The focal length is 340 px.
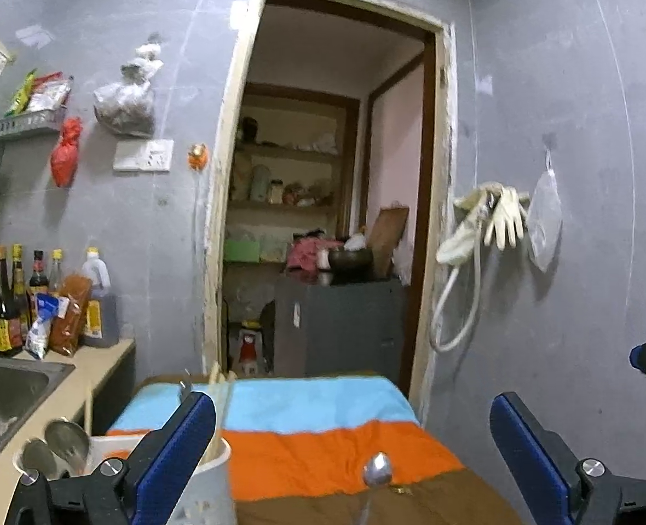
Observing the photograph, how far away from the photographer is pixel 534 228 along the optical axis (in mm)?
752

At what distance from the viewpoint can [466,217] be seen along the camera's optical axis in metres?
0.998

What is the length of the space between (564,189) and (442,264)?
47.4 cm

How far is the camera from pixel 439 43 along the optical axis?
3.520ft

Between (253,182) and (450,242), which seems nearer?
(450,242)

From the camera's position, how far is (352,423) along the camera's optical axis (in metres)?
0.505

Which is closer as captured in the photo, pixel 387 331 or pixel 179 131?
pixel 179 131

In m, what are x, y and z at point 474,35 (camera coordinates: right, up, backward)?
(0.585, 0.958, -1.044)

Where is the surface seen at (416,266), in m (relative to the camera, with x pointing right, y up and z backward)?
(0.336, -0.013, -1.177)

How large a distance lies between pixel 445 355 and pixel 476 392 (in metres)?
0.173

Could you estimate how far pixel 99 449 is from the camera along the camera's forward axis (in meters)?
0.207

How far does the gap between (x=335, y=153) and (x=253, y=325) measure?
1286 millimetres

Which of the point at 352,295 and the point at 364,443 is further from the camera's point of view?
the point at 352,295

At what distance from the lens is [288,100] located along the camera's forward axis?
7.117 ft

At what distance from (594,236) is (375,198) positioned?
57.82 inches

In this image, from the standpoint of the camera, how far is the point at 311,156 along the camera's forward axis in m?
2.276

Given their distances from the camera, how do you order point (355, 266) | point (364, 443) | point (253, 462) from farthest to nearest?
point (355, 266) > point (364, 443) > point (253, 462)

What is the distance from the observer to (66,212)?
74.5 centimetres

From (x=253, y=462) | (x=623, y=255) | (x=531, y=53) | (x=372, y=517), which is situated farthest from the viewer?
(x=531, y=53)

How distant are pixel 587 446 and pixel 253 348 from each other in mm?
1679

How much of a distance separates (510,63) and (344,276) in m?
1.169

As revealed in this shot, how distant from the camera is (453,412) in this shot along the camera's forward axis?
1.083 metres

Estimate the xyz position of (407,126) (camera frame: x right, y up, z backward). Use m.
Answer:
(0.432, 0.730, -1.644)
